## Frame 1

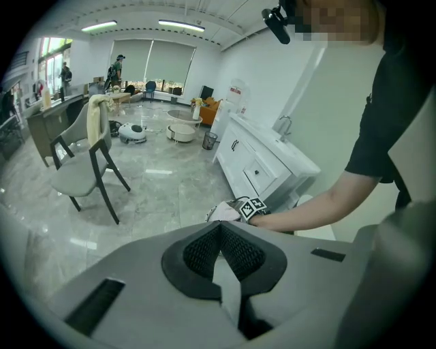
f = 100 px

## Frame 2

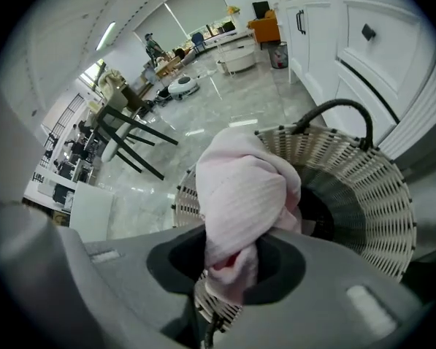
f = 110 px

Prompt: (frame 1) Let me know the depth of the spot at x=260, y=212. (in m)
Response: 0.41 m

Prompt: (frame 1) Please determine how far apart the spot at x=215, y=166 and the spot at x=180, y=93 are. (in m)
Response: 4.54 m

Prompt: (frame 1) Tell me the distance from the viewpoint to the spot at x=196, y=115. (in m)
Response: 1.57 m

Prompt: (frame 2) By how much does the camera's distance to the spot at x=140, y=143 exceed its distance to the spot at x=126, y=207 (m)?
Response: 0.40 m

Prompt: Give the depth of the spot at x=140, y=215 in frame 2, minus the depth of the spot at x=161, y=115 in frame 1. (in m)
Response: -1.66 m

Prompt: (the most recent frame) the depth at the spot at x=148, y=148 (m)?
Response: 1.28 m

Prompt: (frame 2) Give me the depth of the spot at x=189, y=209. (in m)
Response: 0.24 m

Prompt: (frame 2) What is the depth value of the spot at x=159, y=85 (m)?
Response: 3.05 m

